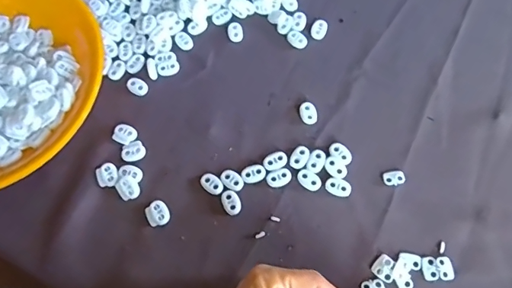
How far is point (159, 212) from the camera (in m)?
0.38
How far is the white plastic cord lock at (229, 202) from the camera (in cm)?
39.0
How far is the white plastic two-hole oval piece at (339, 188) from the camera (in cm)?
39.0
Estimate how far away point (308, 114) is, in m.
0.41
